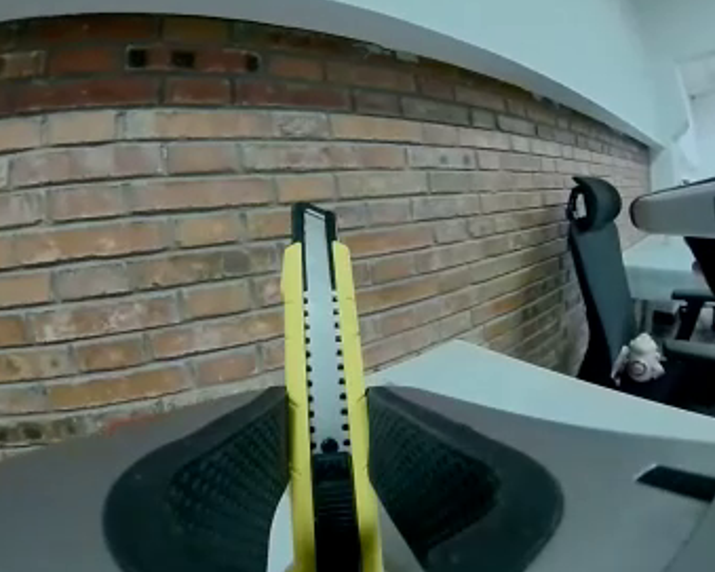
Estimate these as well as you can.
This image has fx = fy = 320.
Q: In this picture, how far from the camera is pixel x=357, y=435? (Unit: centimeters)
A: ~10.5 cm
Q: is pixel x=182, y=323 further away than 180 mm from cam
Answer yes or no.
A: Yes
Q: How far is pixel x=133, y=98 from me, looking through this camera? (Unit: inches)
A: ~13.9 in
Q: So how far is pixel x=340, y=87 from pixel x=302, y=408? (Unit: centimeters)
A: ~59.7 cm
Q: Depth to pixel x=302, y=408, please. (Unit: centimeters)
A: ~10.4 cm
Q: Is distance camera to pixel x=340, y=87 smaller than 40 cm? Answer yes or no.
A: No
